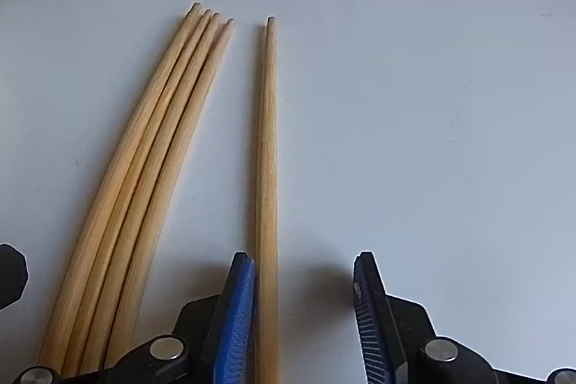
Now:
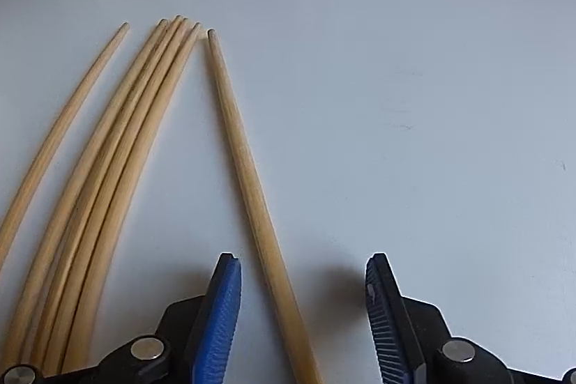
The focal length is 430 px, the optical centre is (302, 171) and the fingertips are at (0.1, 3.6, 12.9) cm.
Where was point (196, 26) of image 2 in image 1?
[229, 19]
